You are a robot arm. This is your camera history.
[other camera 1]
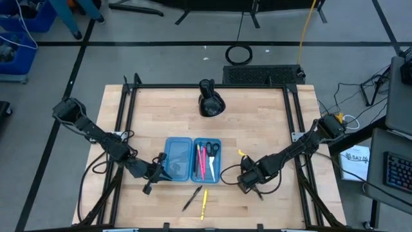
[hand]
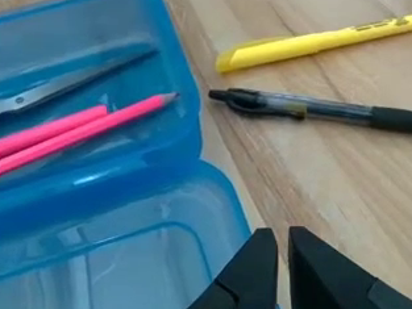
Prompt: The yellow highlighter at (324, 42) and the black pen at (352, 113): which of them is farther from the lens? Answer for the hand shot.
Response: The yellow highlighter is farther.

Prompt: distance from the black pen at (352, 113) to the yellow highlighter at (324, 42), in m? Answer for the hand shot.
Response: My estimate is 0.06 m.

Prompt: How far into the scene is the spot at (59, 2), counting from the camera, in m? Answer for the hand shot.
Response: I'd say 0.27 m.

